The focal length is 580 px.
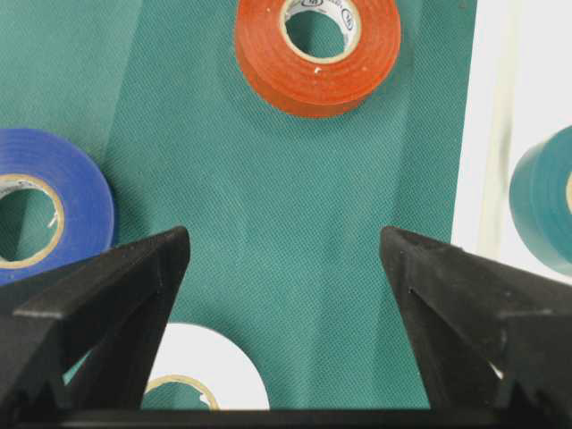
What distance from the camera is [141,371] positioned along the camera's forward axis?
0.124 metres

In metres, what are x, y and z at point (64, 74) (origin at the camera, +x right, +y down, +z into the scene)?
(-0.095, -0.065, 0.255)

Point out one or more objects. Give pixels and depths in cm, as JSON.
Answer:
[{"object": "blue tape", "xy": [79, 197], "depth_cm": 23.1}, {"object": "white tape", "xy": [223, 367], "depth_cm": 22.9}]

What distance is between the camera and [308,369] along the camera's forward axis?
0.252 metres

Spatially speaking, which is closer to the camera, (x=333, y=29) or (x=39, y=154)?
(x=39, y=154)

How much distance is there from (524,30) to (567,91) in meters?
0.037

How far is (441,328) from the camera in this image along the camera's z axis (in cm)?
12.6

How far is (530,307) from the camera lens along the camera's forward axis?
0.293 ft

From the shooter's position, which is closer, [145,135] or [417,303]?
[417,303]

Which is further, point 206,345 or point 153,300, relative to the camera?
point 206,345

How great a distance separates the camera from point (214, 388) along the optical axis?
22.8 cm

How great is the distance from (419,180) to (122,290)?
7.46 inches

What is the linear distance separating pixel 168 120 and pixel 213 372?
111 mm

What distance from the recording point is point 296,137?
26.6 centimetres

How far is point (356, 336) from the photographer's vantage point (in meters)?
0.257

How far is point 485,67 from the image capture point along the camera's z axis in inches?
9.38

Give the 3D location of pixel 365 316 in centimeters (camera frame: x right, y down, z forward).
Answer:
(3.8, 4.2, 25.8)

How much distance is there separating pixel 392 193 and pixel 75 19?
163 mm
